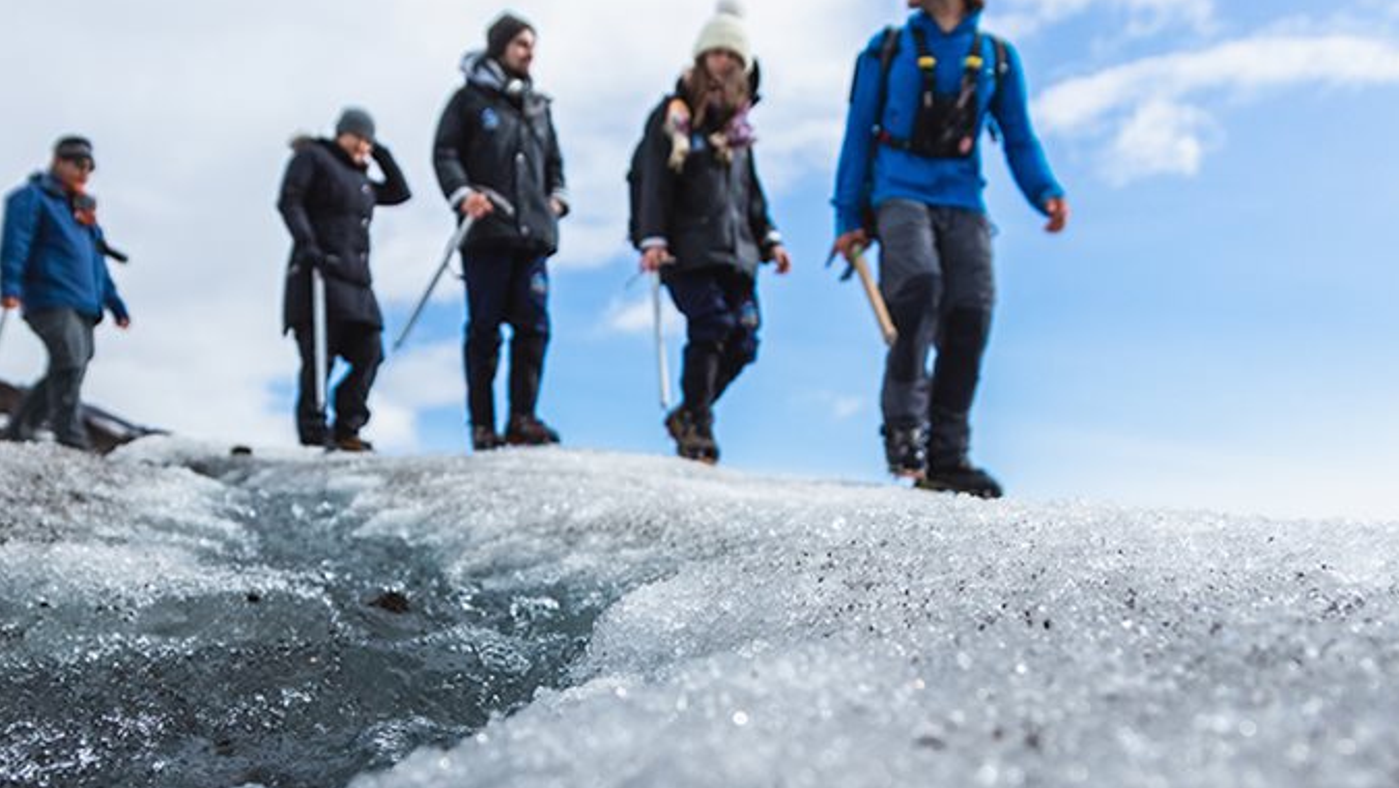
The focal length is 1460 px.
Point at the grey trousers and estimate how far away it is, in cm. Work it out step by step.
Pixel: (933, 307)
Endpoints: (925, 426), (937, 208)
Apparent span = sqrt((937 - 925)^2 + (426 - 208)^2) = 218 px
Real span: about 68.1 cm
Distance from the camera = focal length * real span / apparent span = 1460 * 68.1 / 218 = 456.1 cm
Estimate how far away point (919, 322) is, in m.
4.528
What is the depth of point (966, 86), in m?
4.523
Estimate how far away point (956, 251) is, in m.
4.576
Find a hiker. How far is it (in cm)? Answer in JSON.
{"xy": [935, 200], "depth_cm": 459.4}
